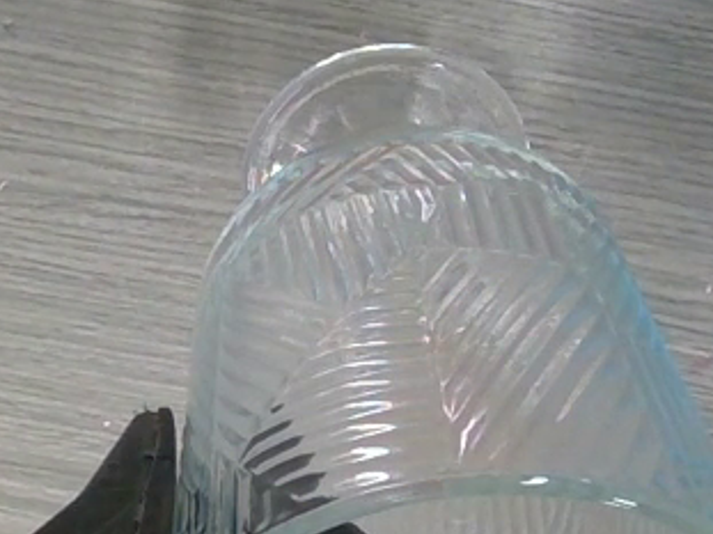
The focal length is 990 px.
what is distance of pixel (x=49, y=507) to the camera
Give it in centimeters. 29.2 centimeters
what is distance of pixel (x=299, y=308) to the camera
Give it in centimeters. 11.6 centimeters
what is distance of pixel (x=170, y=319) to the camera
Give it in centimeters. 27.0 centimeters
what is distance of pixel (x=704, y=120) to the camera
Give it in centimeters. 25.6 centimeters
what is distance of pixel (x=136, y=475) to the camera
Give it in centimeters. 11.5 centimeters
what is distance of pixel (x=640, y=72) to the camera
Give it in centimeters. 25.0 centimeters
